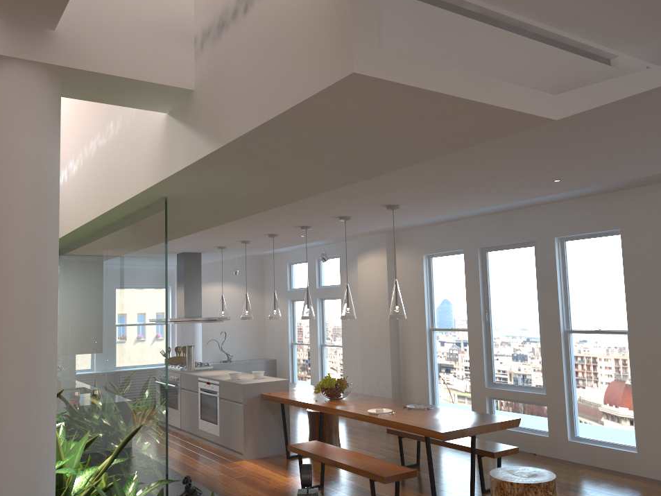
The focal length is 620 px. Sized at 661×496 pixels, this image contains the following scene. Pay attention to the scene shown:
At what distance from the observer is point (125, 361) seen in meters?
3.82

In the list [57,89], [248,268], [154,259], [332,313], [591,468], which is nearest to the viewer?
[57,89]

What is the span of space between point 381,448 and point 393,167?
518 centimetres

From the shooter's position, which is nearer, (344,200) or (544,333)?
(344,200)

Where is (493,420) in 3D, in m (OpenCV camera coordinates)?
(1.32, 1.40, 5.00)

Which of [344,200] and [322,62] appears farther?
[344,200]

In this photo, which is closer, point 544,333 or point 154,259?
point 154,259

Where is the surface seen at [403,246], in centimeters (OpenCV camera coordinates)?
(102, -2, 866)

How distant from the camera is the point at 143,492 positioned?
295 cm

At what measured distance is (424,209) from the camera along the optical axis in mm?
5693

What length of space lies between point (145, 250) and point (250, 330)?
8355 millimetres

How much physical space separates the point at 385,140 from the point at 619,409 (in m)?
4.96

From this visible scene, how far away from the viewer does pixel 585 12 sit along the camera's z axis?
2.30m

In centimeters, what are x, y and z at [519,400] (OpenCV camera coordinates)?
(213, 172, 693)

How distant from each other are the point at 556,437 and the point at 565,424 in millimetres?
189

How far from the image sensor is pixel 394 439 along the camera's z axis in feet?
25.2

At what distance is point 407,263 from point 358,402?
2.86m

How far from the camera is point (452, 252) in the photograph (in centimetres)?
800

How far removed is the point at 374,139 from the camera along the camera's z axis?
2324 mm

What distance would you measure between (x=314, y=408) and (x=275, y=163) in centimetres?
398

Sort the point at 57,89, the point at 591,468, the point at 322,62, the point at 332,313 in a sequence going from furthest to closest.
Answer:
the point at 332,313, the point at 591,468, the point at 57,89, the point at 322,62

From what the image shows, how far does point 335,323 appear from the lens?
10.2 metres

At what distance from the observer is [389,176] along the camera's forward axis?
4.20m
